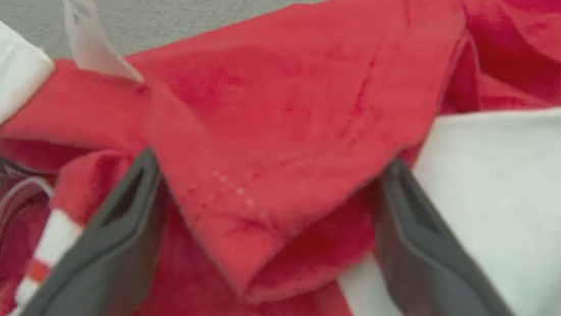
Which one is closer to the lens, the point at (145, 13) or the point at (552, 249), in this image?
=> point at (552, 249)
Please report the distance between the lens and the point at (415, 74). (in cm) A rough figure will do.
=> 12
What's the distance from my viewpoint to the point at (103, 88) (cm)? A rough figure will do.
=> 13
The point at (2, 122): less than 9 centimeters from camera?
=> no
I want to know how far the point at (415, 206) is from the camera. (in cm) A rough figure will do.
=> 9
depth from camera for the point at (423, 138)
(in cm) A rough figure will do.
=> 10
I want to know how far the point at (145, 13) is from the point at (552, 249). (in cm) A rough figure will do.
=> 24
